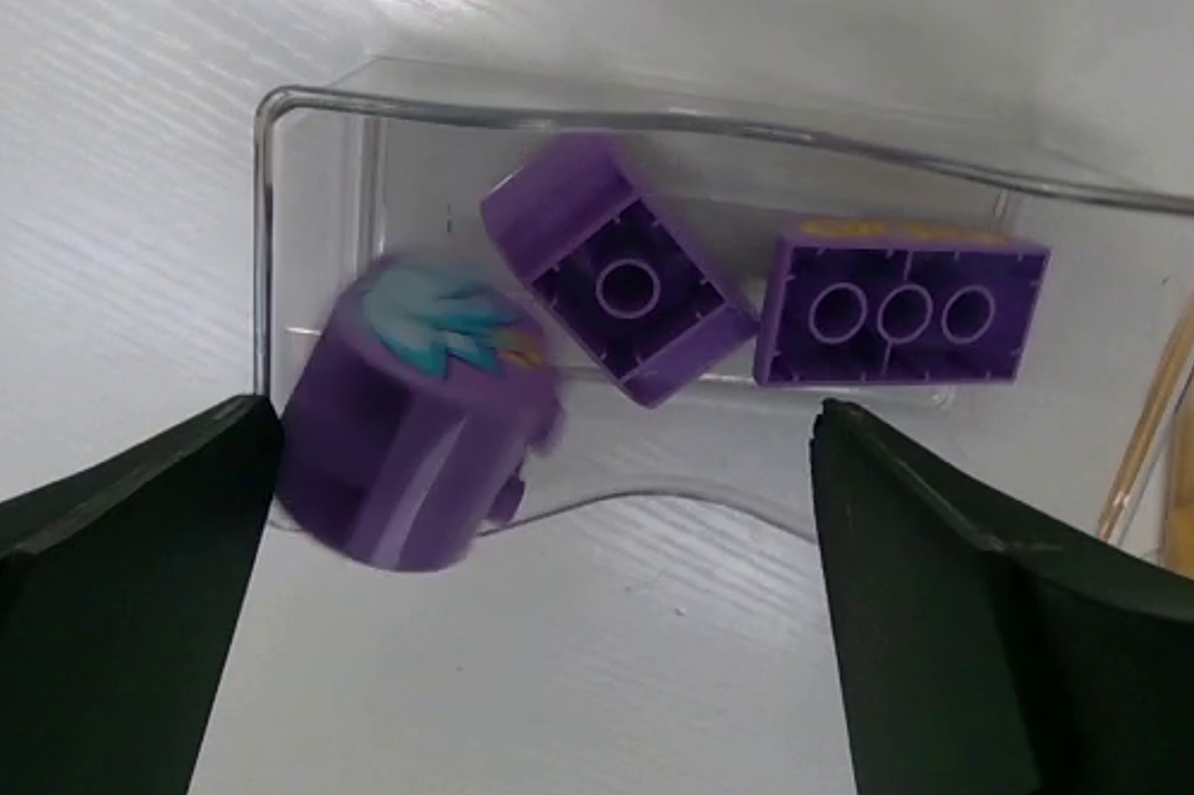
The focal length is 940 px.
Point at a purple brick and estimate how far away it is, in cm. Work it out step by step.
Pixel: (575, 223)
Opposite edges: (528, 164), (702, 371)
Span in pixels = sqrt((702 - 528)^2 + (371 - 164)^2) = 270 px
Actual span ≈ 5.8 cm
Distance from the camera = focal length * actual span / span in pixels = 940 * 5.8 / 270 = 20.2 cm
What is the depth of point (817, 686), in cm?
26.8
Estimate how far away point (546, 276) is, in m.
0.190
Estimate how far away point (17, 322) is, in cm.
22.4
